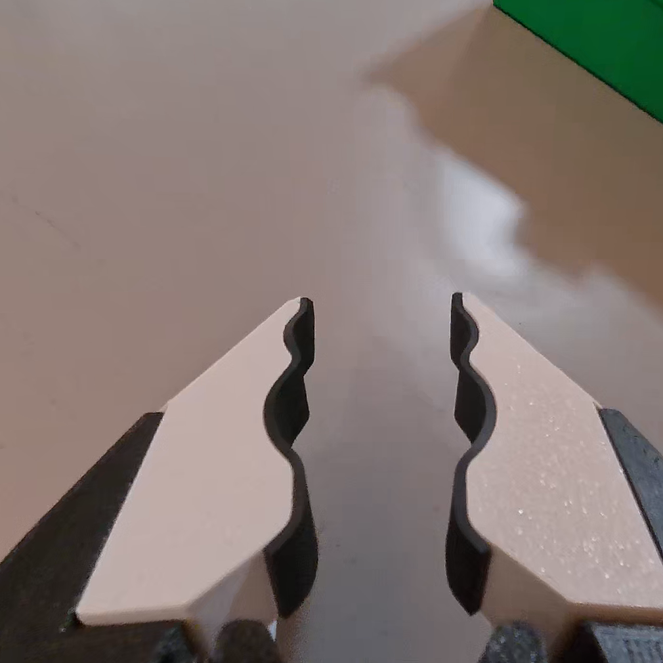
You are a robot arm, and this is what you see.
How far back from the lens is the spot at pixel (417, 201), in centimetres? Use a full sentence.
The spot at pixel (417, 201) appears at a camera distance of 23.9 centimetres.
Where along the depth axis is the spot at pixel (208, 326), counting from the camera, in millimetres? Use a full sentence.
The z-distance from the camera to the spot at pixel (208, 326) is 190 millimetres.
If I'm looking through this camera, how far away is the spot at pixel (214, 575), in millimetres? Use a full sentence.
In this image, the depth of the spot at pixel (214, 575) is roughly 67 millimetres.
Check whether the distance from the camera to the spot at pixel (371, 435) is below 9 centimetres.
no
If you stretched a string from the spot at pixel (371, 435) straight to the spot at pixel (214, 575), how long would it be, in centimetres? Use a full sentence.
In the real scene, the spot at pixel (371, 435) and the spot at pixel (214, 575) are separated by 11.5 centimetres, point to point.
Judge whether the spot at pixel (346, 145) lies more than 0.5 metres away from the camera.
no
